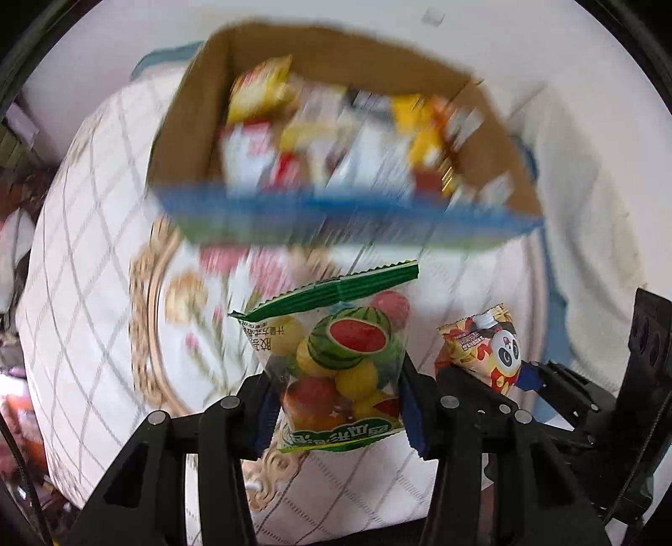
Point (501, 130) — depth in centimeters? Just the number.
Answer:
21.6
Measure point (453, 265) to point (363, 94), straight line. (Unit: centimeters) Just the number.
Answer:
25.4
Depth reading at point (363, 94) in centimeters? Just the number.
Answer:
28.2
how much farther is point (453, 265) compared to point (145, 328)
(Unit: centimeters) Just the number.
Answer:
8.8
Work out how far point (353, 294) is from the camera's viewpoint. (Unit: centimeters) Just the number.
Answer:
8.7
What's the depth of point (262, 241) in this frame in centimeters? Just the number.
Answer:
21.0
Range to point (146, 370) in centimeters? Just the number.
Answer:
17.5
